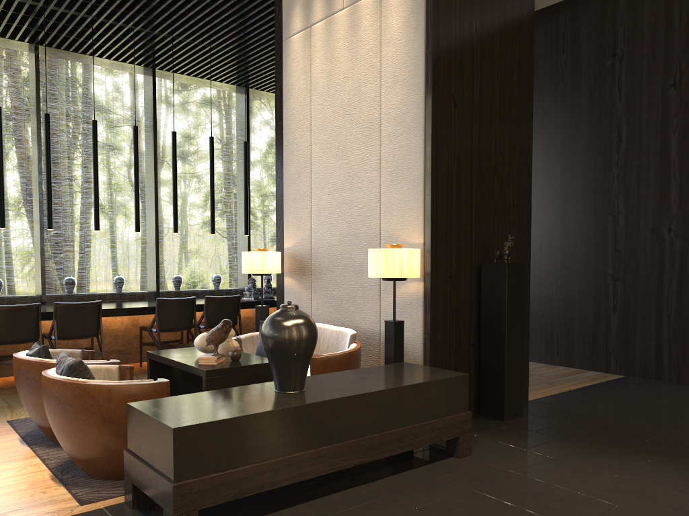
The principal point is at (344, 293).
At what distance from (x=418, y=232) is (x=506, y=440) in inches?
63.9

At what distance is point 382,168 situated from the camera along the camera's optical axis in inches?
188

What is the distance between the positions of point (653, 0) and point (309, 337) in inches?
212

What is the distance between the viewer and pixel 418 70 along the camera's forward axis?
175 inches

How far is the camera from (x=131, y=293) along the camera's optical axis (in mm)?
8379

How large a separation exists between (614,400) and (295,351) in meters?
3.43

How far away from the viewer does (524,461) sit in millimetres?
3632

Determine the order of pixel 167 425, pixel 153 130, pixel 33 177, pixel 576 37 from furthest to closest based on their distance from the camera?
pixel 153 130, pixel 33 177, pixel 576 37, pixel 167 425

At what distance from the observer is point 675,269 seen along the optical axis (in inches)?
233

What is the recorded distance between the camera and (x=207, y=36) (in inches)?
288

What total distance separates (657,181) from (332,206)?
11.0ft

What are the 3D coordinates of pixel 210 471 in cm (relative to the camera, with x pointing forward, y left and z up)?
(265, 59, -80)

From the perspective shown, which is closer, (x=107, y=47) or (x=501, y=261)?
(x=501, y=261)

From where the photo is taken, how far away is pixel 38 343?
426 centimetres

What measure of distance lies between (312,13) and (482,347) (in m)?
3.38

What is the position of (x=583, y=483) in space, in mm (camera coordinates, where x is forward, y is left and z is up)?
(3277, -1312, -1048)

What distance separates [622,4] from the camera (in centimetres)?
623

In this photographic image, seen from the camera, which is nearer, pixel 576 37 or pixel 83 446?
pixel 83 446

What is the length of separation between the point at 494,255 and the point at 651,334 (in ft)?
7.95

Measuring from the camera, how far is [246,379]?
4072 mm

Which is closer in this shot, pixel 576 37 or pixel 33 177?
pixel 576 37

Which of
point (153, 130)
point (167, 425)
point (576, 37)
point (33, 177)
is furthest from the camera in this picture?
point (153, 130)

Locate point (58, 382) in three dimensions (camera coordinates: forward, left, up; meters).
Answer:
(3.21, 1.54, -0.48)
